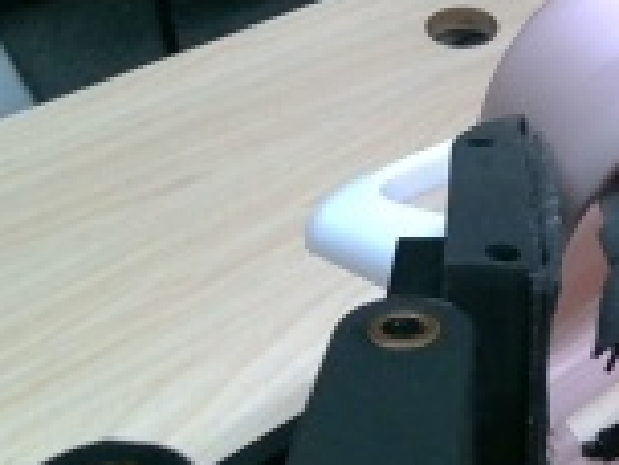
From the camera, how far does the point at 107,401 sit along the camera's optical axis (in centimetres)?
41.3

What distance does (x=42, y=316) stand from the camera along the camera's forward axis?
17.75 inches

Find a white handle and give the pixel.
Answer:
(380,205)

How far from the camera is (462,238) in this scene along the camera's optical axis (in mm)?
82

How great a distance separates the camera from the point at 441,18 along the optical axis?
0.599m

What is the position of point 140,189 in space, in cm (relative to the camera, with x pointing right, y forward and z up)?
(-8.7, 50.5, 2.4)

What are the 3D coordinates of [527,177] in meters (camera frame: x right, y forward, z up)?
(0.023, 0.092, 0.006)

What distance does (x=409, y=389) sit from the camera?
0.064 meters

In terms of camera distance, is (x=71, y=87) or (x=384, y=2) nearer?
(x=384, y=2)

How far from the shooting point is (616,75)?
0.097 m

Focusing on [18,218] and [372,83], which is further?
[372,83]

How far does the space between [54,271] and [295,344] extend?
0.429 feet

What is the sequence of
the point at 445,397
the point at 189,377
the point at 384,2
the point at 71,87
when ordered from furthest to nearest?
1. the point at 71,87
2. the point at 384,2
3. the point at 189,377
4. the point at 445,397

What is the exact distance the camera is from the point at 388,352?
6.9cm

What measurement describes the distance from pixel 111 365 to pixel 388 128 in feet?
0.656

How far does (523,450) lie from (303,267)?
1.224 ft

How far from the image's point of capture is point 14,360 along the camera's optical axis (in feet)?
1.428
